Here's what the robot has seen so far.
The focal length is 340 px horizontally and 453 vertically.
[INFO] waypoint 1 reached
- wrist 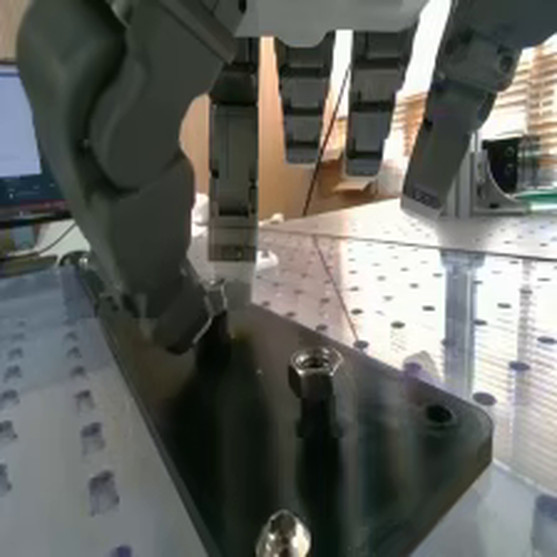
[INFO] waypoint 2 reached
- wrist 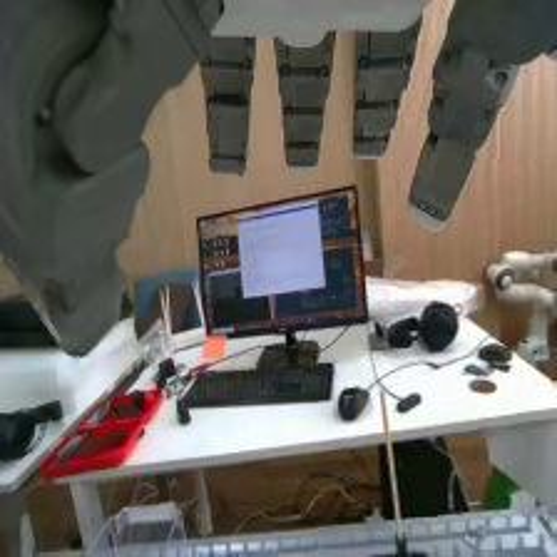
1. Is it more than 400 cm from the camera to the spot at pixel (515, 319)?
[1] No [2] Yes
[1] No
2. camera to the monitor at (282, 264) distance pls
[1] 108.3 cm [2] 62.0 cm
[1] 108.3 cm
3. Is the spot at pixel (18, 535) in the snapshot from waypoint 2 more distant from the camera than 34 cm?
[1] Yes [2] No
[1] Yes
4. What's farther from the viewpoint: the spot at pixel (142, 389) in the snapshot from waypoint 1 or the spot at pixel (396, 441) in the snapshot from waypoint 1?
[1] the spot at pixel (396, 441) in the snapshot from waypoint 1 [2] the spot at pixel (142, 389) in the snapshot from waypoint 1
[2] the spot at pixel (142, 389) in the snapshot from waypoint 1
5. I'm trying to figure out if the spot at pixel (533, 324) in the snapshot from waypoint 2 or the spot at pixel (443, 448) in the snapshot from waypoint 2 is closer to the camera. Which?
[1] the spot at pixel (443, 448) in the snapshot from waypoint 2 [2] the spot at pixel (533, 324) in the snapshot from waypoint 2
[1] the spot at pixel (443, 448) in the snapshot from waypoint 2
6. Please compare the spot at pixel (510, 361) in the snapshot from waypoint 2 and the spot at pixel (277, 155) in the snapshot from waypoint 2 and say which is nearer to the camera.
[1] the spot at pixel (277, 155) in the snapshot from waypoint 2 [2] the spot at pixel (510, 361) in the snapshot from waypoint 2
[2] the spot at pixel (510, 361) in the snapshot from waypoint 2
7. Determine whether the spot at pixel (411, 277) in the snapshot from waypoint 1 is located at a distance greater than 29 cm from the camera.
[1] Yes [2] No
[2] No
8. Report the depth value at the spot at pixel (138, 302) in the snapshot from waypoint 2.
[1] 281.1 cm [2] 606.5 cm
[1] 281.1 cm
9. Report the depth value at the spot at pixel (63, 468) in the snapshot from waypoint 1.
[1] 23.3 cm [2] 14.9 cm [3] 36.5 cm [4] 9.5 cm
[4] 9.5 cm
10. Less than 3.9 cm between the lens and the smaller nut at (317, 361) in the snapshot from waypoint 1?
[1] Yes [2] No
[2] No
